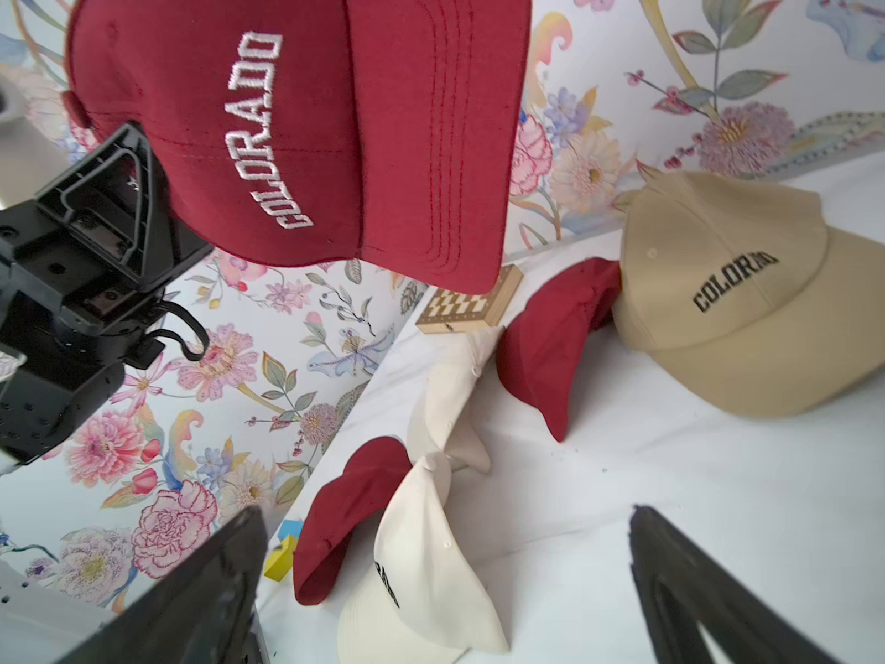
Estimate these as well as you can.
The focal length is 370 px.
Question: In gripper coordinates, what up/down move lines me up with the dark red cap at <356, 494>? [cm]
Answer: down 30.4 cm

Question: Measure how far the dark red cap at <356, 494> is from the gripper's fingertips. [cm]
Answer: ~41.7 cm

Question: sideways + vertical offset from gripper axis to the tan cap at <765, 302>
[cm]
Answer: right 25.0 cm / down 3.3 cm

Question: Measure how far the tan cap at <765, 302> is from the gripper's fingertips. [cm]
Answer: ~32.6 cm

